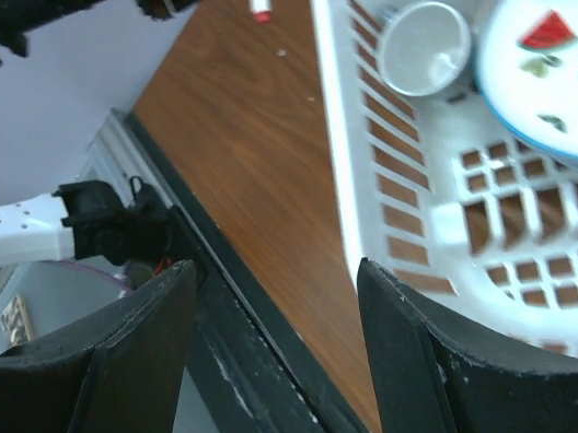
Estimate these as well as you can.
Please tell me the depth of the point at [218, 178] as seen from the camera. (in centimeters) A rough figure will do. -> 56 cm
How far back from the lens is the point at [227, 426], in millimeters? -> 473 mm
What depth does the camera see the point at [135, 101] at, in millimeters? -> 752 mm
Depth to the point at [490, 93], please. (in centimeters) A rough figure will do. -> 30 cm
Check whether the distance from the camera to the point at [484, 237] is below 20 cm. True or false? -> false
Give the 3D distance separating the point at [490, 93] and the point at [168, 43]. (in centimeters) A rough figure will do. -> 58 cm
